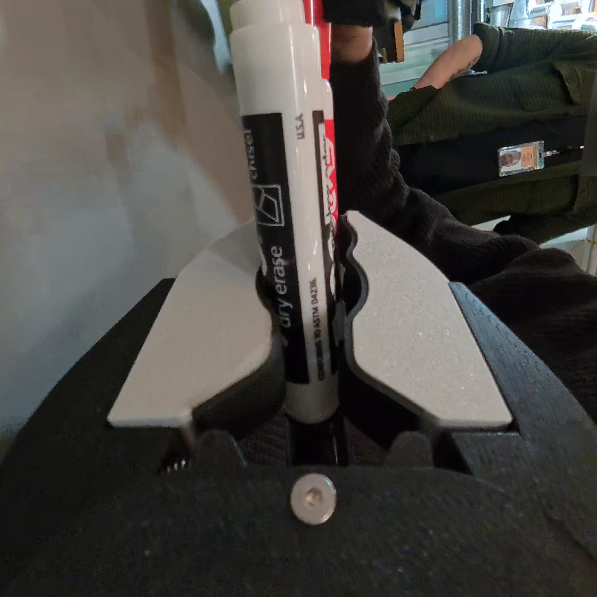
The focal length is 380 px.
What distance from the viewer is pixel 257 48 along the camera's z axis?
65 millimetres

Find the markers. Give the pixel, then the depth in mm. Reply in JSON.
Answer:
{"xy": [292, 179], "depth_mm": 76}

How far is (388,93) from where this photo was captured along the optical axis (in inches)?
165.14

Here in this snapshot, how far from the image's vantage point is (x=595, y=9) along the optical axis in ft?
8.969

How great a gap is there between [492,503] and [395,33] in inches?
63.58

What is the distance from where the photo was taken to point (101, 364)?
78 millimetres

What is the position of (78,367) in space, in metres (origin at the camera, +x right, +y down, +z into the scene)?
(-0.041, 0.012, 0.077)

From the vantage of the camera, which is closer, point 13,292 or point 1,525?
point 1,525

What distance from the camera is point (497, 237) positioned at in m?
0.410

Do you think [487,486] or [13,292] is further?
[13,292]

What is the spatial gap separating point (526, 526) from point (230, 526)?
3.7cm

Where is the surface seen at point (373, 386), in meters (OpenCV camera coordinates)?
(0.014, 0.015, 0.072)

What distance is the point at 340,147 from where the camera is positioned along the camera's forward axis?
36.1 centimetres

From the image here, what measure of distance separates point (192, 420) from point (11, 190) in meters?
0.079

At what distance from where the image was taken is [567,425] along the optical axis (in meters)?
0.065

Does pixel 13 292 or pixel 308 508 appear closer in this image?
pixel 308 508

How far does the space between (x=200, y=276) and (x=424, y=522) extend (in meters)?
0.069

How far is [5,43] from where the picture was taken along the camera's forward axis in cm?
9.7
